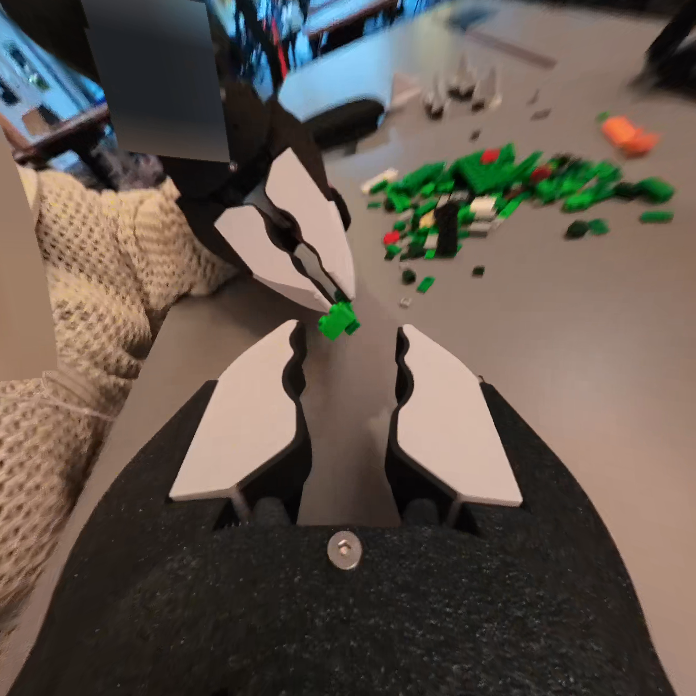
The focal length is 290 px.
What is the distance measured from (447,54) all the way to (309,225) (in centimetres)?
90.9

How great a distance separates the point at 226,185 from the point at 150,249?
208 mm

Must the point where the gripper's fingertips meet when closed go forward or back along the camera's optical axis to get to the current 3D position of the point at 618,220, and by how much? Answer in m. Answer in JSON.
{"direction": "forward", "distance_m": 0.081}

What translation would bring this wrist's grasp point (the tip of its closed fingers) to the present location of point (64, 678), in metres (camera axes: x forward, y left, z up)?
(-0.106, 0.036, -0.052)

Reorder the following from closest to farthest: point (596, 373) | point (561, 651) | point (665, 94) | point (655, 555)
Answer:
point (561, 651) → point (655, 555) → point (596, 373) → point (665, 94)

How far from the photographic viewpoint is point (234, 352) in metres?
0.26

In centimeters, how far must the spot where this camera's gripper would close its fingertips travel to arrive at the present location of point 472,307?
11.9

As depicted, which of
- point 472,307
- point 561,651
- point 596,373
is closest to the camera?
point 561,651

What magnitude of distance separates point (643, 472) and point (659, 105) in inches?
15.09

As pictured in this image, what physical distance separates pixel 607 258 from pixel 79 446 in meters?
0.43

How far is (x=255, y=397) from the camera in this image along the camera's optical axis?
0.281ft

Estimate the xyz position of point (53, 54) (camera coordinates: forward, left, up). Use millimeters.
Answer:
(109, 110, 109)

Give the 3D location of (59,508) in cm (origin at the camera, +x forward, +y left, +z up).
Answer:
(21.5, 21.2, -11.8)

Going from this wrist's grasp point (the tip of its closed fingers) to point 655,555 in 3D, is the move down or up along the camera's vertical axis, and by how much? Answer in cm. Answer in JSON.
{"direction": "down", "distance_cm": 9.3}

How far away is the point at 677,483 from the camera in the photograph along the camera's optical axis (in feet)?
0.42

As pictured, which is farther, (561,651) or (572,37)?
(572,37)

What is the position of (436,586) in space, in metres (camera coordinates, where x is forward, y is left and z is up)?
(0.045, -0.014, -0.037)

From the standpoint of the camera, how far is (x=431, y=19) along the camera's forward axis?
1042mm

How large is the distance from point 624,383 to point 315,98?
104.1 centimetres

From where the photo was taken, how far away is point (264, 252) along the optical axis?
0.17 m

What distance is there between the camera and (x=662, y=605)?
0.361ft

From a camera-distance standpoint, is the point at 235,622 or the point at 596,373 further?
the point at 596,373

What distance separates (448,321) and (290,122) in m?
0.16

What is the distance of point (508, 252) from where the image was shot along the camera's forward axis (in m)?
0.24

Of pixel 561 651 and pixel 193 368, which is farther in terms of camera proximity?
pixel 193 368

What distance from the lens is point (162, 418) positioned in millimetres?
241

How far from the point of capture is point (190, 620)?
0.137 feet
